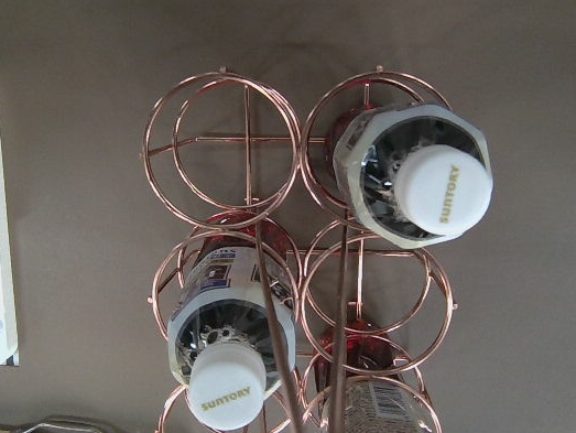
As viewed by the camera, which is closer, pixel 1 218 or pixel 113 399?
pixel 1 218

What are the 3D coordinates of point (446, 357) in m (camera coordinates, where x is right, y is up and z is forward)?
(0.127, -0.113, 0.412)

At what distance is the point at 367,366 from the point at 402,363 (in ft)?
0.223

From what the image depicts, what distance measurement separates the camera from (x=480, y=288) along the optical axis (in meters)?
0.397

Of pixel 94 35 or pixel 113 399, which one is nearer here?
pixel 94 35

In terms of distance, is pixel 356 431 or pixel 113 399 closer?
pixel 356 431

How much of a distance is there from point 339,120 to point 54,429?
371 millimetres

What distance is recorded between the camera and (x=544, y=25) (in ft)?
1.162

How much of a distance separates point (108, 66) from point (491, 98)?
0.286 m

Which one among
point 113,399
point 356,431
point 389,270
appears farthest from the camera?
point 113,399

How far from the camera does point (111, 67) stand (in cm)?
39.2

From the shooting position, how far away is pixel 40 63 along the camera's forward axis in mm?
398

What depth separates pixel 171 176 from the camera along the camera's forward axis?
405 millimetres

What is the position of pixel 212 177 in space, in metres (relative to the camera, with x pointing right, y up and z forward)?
(-0.060, 0.030, 0.402)

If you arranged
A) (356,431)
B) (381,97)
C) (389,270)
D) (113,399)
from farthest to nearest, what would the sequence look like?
(113,399), (389,270), (381,97), (356,431)

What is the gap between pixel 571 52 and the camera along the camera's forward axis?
0.356 m

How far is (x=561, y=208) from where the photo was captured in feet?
1.242

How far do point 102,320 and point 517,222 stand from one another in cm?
34.4

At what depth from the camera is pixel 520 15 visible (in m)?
0.355

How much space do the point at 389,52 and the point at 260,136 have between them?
0.366 feet

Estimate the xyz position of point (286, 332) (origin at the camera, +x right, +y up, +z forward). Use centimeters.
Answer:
(-0.1, -5.4, 24.0)

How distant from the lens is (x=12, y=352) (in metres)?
0.445

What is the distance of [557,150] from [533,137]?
0.020 metres
